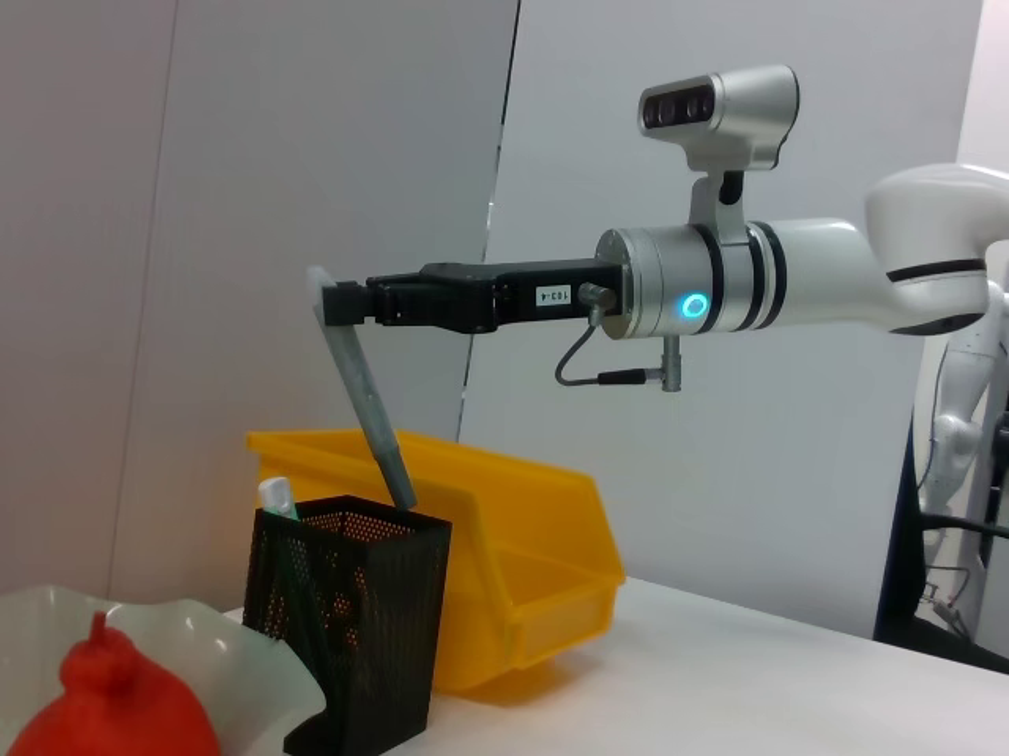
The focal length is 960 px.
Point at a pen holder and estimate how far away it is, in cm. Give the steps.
Position in the image: (350, 622)
Edges: (244, 616), (438, 639)
Span in pixels = √((438 - 244)² + (639 - 616)²) = 195 px
Actual span ≈ 9.6 cm
Distance = focal length · actual span / span in pixels = 960 · 9.6 / 195 = 47.3 cm
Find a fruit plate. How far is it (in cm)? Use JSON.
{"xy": [260, 682], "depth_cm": 41.9}
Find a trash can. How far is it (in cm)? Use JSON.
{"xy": [521, 544], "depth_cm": 65.2}
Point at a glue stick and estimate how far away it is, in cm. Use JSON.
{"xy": [279, 498], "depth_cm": 46.6}
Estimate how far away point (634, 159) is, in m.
0.869
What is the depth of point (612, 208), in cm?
87.7
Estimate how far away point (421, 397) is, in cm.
86.4
